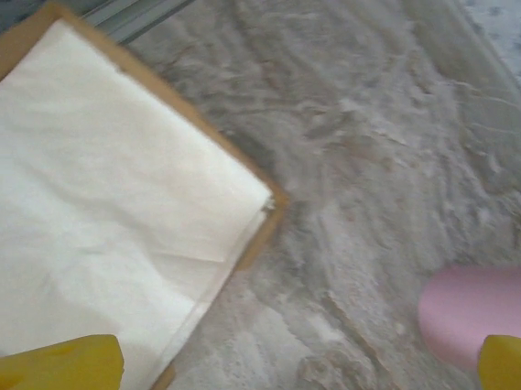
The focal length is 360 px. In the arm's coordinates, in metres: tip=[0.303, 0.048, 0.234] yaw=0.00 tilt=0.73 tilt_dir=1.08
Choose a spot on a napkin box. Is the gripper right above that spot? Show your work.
Napkin box: pixel (107, 211)
Going straight down, the gripper lands at: (201, 311)
Error right in the image ≈ -0.068 m
Error up in the image ≈ 0.071 m
Image right, in the arm's axes = (cos(yaw), sin(yaw)) = (cos(0.00), sin(0.00)) = (1.000, 0.000)
Image up, in the arm's axes = (-sin(yaw), cos(yaw)) = (0.000, 1.000)
Move = error right × image right + error up × image up = -0.068 × (1.000, 0.000) + 0.071 × (0.000, 1.000) = (-0.068, 0.071) m
Target = tip + move = (0.303, 0.048) + (-0.068, 0.071) = (0.235, 0.119) m
Distance to move = √((-0.068)² + 0.071²) = 0.098 m
Lined up (within 0.02 m)? 0.098 ≥ 0.02, so no
